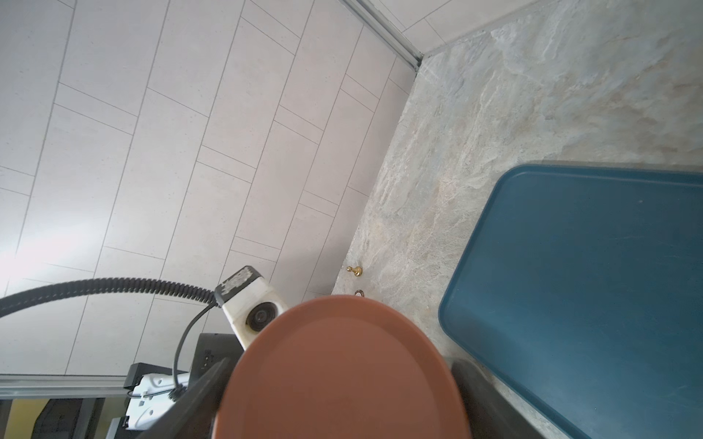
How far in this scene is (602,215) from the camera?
0.938 ft

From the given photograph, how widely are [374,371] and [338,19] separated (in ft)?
2.493

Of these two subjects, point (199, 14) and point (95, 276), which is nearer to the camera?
point (199, 14)

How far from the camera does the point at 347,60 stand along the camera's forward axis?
0.651 metres

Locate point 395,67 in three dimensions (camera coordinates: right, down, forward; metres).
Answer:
(0.159, -0.443, 0.707)

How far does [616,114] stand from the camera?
0.987ft

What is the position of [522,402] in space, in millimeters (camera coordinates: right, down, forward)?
(227, 196, 305)

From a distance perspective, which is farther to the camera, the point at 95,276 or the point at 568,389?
the point at 95,276

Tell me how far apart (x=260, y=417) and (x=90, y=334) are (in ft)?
2.533

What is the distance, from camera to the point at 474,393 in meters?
0.085

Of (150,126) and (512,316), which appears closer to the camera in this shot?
(512,316)

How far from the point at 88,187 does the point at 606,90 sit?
2.927ft

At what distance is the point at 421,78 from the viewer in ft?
2.121

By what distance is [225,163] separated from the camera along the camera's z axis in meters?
0.605

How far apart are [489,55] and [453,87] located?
78mm

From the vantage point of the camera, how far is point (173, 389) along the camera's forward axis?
35.9 centimetres

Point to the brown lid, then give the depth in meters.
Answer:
(342, 372), 0.084 meters

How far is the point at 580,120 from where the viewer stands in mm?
329
